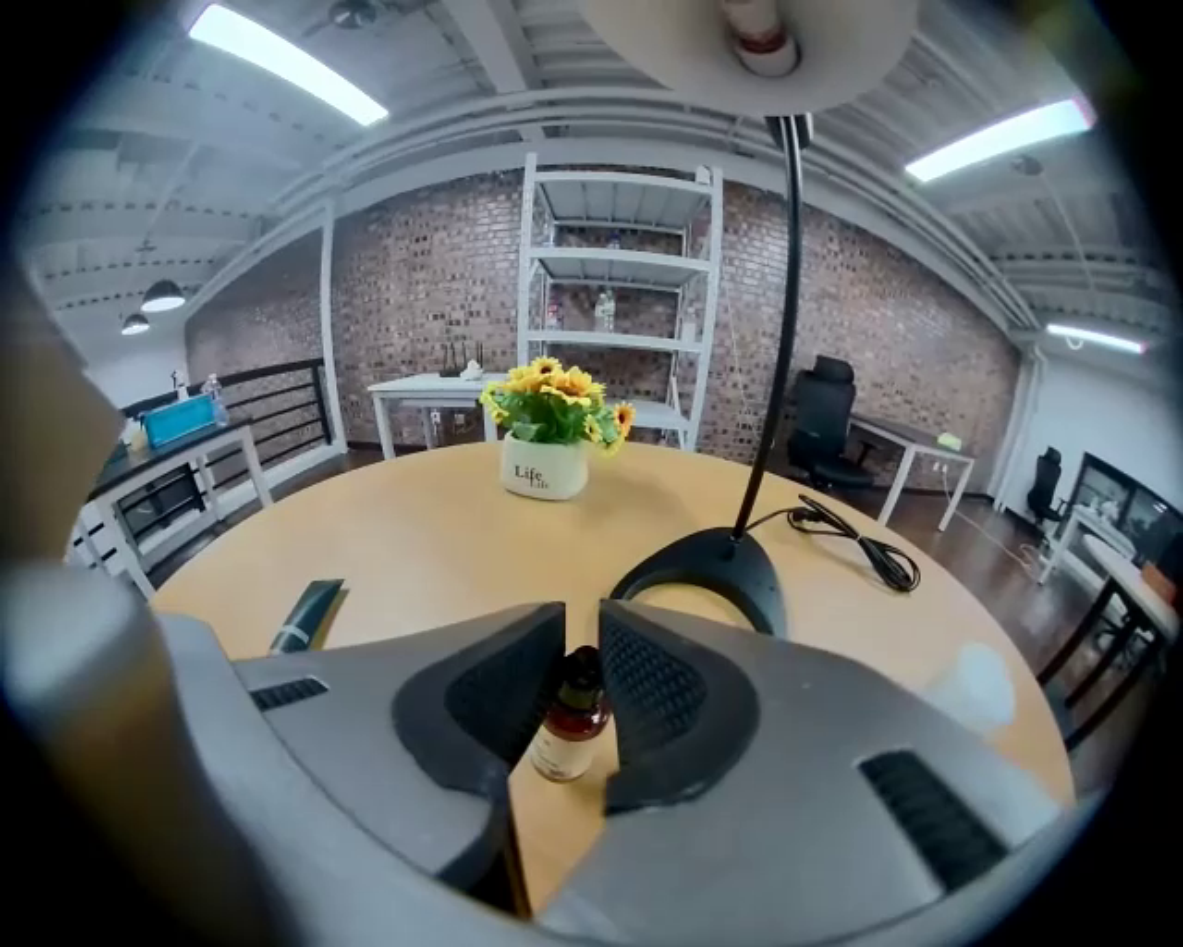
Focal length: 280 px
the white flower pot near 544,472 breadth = 0.073 metres.
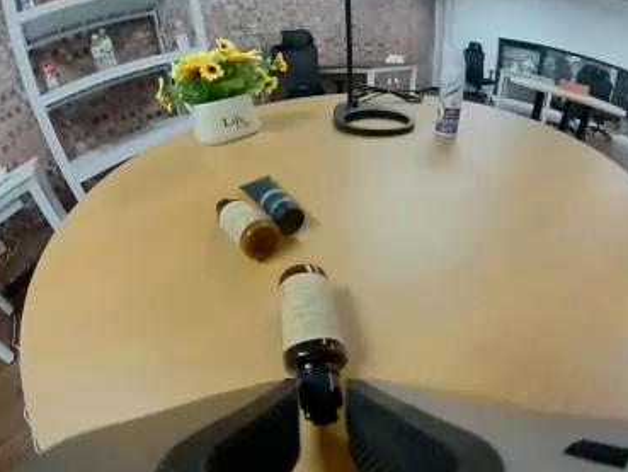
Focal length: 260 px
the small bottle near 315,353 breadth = 0.029 metres.
